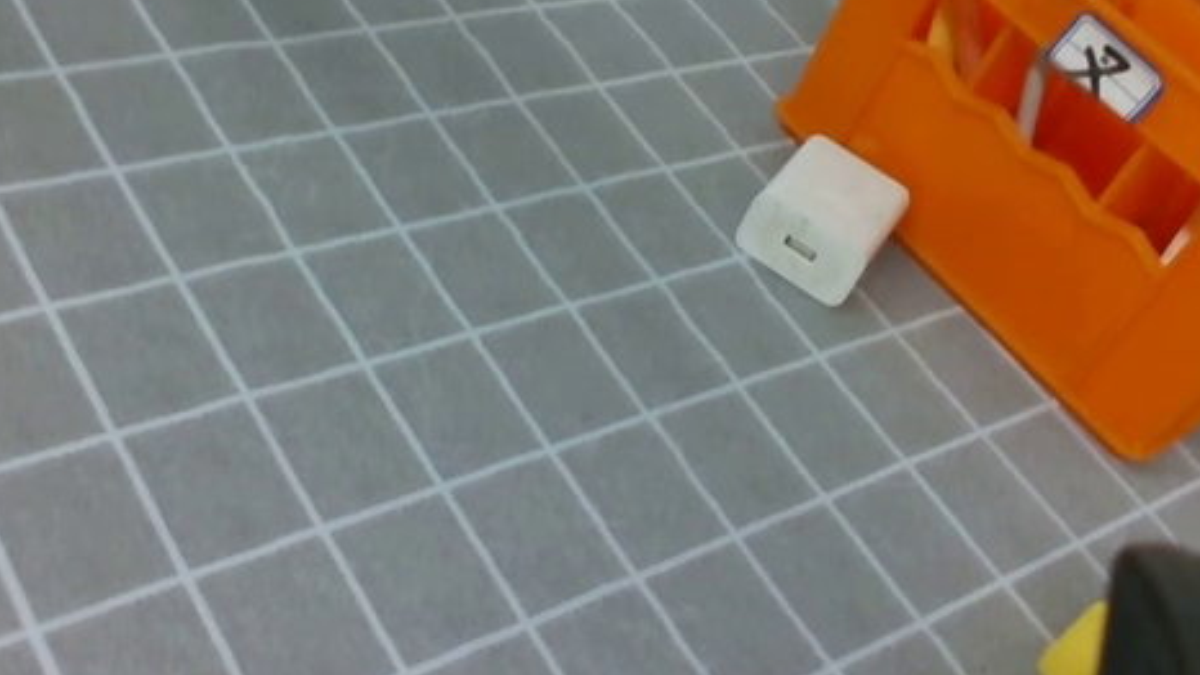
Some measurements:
the white cube at (827, 212) grip opening (inches): 1.7
measured depth of the white cube at (827, 212) (inches): 22.1
